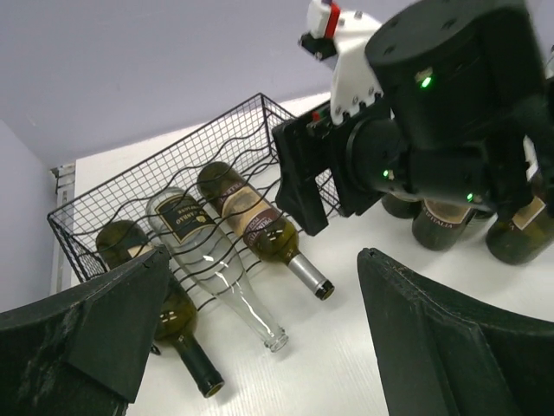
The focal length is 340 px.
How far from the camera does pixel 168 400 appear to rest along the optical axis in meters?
0.445

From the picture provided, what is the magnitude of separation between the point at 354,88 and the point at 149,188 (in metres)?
0.514

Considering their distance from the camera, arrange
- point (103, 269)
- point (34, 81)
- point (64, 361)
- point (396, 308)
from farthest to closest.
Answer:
1. point (34, 81)
2. point (103, 269)
3. point (396, 308)
4. point (64, 361)

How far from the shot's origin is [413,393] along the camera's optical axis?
92 millimetres

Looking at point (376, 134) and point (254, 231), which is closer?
point (376, 134)

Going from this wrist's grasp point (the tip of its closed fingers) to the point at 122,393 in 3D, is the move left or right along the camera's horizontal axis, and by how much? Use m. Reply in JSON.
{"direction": "left", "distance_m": 0.042}

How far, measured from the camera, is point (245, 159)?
0.681 metres

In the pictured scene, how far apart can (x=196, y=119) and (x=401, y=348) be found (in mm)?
731

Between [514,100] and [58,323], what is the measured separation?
195 mm

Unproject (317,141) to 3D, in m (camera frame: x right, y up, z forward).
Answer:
(0.029, 0.053, 0.255)

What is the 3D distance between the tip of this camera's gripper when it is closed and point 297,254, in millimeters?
344

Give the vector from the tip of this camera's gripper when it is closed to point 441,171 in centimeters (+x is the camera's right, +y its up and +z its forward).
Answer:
(10.4, 4.3, 5.2)

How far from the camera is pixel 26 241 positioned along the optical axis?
22.62 inches

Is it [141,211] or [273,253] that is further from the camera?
[141,211]

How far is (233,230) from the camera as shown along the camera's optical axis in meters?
0.533

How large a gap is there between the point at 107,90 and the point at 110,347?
26.38 inches

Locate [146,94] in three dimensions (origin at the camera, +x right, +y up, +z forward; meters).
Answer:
(-0.265, 0.234, 0.674)

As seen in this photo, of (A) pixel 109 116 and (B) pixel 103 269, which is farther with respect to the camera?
(A) pixel 109 116

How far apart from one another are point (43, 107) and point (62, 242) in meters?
0.348

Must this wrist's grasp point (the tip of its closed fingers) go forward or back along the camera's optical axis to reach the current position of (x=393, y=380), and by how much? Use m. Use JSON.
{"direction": "back", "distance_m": 0.042}

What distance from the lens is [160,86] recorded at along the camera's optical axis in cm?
66.8

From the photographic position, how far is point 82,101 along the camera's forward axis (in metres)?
0.644

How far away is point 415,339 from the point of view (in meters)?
0.089

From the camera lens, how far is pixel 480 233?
55.3 centimetres

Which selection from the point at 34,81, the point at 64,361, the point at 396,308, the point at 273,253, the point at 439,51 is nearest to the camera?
the point at 64,361

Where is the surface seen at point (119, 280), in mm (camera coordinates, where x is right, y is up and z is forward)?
(-49, -21, 104)

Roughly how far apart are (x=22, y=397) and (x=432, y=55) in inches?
6.84
